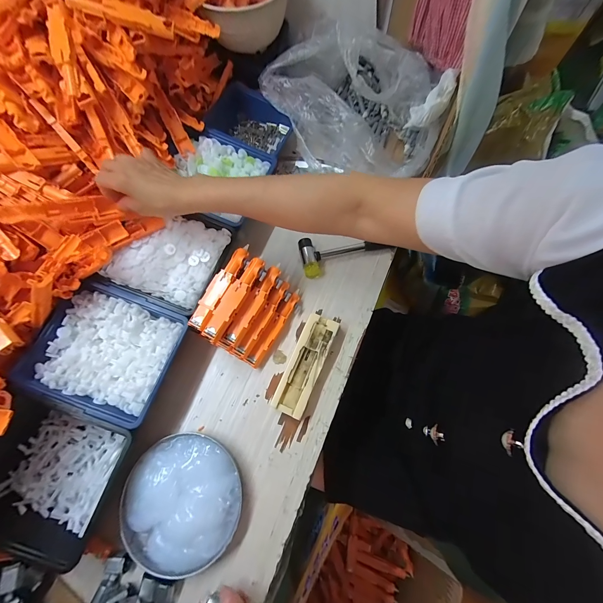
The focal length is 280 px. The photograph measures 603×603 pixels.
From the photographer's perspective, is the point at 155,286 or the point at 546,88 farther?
the point at 546,88

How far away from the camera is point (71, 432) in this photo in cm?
37.0

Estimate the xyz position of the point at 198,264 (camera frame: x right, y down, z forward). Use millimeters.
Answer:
(-147, -52, 399)

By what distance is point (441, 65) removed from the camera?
18.46 inches

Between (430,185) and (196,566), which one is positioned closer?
(430,185)

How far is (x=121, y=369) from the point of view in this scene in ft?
1.186

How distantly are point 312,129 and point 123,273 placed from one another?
36.8 centimetres

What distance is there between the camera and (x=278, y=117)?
501 mm

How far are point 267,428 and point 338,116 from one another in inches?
18.12

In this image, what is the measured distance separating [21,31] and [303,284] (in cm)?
47.6

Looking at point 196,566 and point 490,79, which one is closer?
point 196,566

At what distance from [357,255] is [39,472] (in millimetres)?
515

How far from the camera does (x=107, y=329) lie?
14.53 inches

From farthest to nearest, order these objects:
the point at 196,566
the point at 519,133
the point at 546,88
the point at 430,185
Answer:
the point at 546,88, the point at 519,133, the point at 196,566, the point at 430,185

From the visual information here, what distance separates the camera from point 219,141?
45.6cm

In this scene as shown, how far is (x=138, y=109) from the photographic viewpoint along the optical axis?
39.2 centimetres

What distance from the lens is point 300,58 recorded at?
45.6 centimetres

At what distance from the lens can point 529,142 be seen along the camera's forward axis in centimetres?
69.6

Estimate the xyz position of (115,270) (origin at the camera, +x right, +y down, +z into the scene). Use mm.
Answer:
(-252, -42, 381)

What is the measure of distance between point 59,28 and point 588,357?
0.613 metres

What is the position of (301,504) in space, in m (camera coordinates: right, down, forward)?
(0.000, 0.251, 0.347)

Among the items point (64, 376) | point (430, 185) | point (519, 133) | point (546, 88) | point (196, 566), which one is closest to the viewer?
point (430, 185)

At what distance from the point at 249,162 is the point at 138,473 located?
0.470 metres
